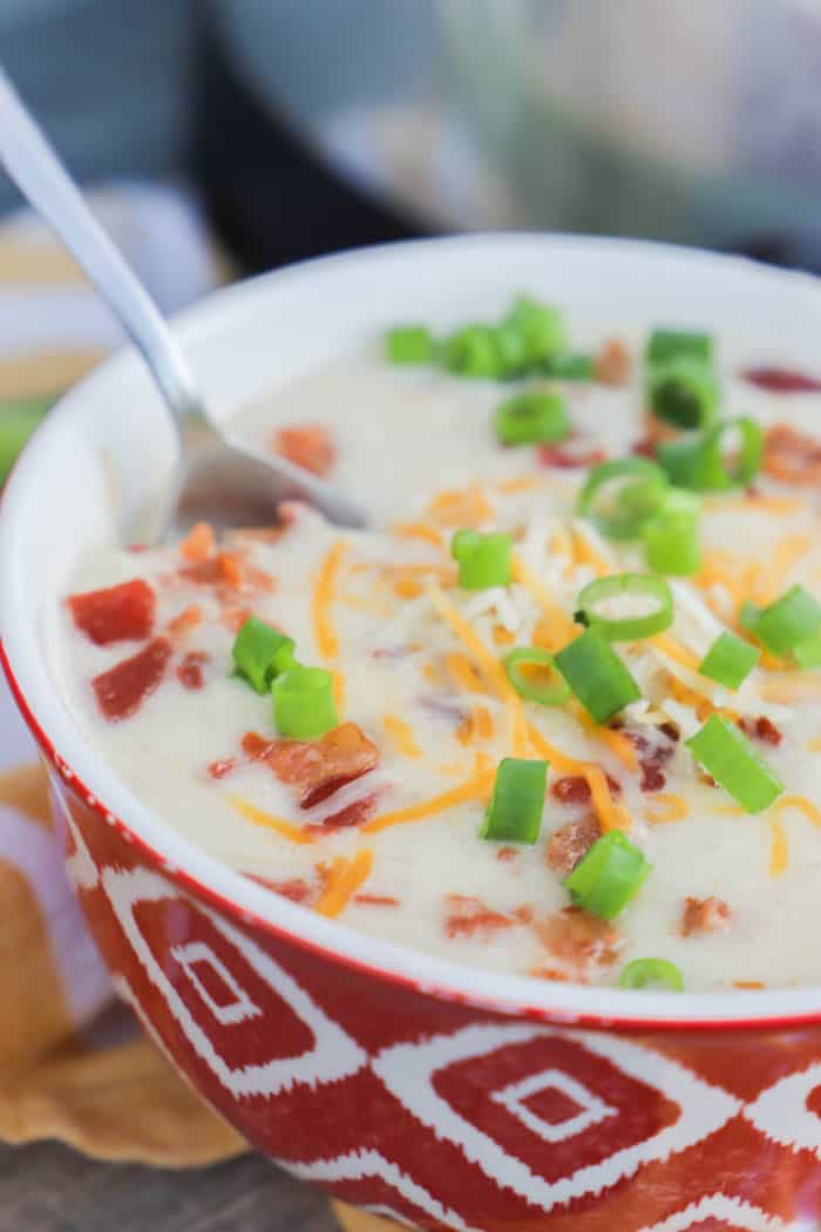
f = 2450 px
Find the depth of point (x=496, y=742).
=> 34.6 centimeters.
What's farther from the viewpoint: the bacon bit at (x=316, y=760) or the chopped green onion at (x=711, y=458)?
=> The chopped green onion.
From this vantage point, how far off is the shredded cheddar cheese at (x=434, y=804)?
=> 33.7 centimeters.
Tell me how far into the scene point (x=656, y=2) sits, measured from the camera.
=> 46.7 centimeters.
